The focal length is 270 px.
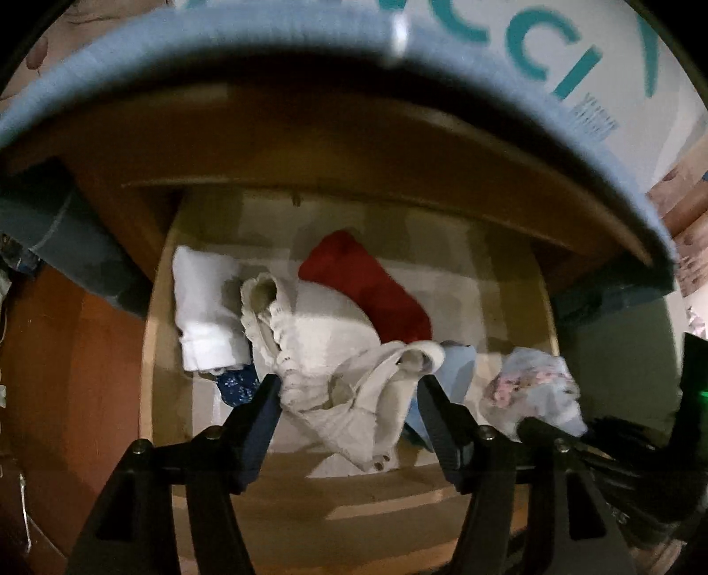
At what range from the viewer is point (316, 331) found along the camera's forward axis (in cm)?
14.5

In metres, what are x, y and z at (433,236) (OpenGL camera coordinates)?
(0.101, 0.082, -0.310)

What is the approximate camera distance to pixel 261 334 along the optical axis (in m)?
0.145

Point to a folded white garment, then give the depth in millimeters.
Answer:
[203, 309], 162 millimeters

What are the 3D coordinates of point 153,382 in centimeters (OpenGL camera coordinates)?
(-12.8, -5.1, -13.8)

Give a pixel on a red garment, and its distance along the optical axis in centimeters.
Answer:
(367, 287), 21.3 centimeters

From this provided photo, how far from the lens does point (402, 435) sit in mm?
225

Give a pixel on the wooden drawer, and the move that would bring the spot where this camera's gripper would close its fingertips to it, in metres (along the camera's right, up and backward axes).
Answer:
(148, 354), offset (-0.132, 0.002, -0.011)

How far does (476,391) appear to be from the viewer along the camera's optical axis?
258 mm

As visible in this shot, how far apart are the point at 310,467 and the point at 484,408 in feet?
0.488

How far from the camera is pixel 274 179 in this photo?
0.391ft

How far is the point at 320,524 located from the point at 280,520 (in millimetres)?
24

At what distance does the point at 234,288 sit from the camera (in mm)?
186

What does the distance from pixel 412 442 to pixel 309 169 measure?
227mm

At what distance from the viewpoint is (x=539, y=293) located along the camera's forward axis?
24.1cm

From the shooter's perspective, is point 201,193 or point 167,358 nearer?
point 167,358

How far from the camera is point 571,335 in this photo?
0.980ft

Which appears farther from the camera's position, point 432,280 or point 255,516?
point 432,280

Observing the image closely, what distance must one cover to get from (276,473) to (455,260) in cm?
29.5

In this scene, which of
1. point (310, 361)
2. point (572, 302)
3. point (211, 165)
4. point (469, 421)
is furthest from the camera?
point (572, 302)
